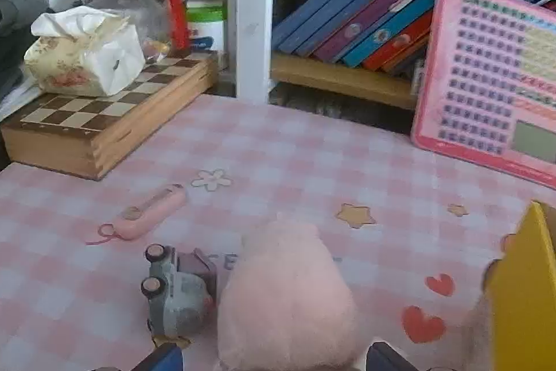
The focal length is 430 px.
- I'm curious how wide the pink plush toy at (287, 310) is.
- 2.8 inches
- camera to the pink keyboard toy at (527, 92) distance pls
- 16.7 inches
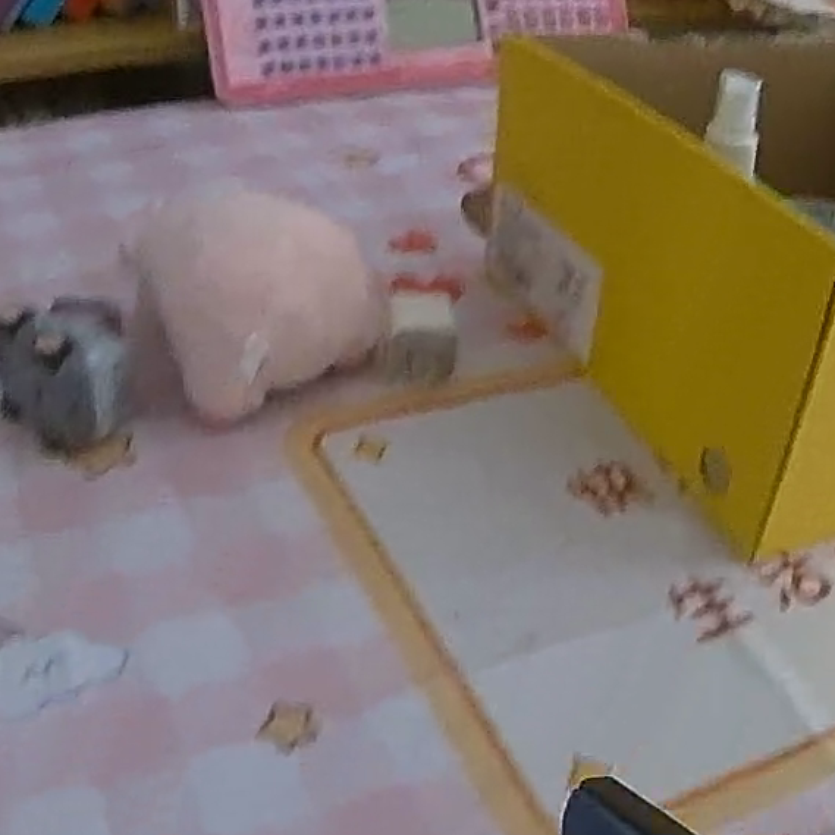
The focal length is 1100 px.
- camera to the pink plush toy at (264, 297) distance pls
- 14.7 inches
